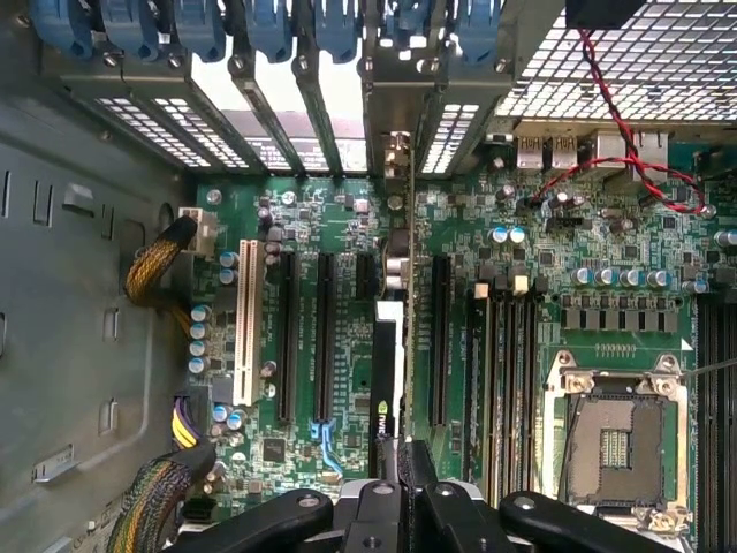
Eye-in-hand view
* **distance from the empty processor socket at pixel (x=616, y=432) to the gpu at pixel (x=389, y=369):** 143 mm
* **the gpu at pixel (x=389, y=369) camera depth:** 181 mm
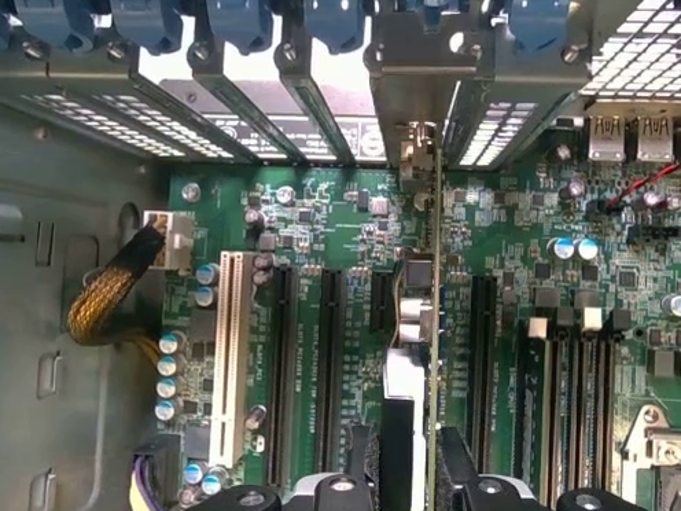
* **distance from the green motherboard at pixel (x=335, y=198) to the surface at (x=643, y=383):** 144 mm
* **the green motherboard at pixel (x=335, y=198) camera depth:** 228 mm
